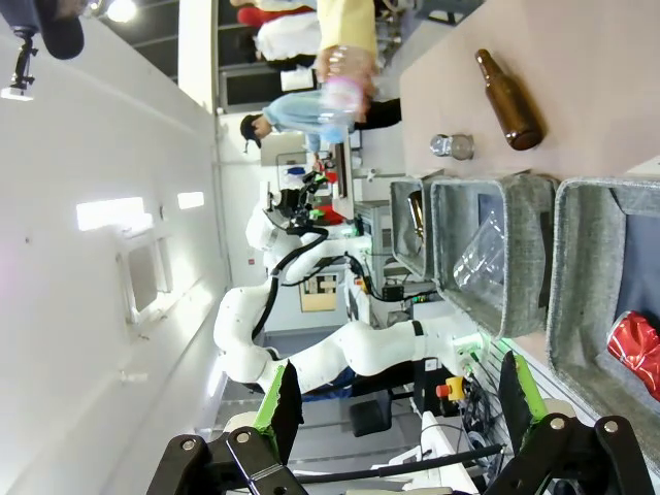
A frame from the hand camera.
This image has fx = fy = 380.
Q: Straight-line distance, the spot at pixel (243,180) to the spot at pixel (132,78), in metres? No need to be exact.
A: Around 3.35 metres.
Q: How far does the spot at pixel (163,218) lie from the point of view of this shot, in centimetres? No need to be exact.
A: Looks like 366 centimetres.
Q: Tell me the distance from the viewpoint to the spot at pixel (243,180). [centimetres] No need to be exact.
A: That's 626 centimetres.
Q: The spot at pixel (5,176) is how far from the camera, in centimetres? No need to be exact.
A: Around 136 centimetres.
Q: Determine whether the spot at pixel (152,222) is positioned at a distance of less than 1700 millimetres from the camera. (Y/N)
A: N
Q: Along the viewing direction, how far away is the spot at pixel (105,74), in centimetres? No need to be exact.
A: 242 centimetres, roughly.
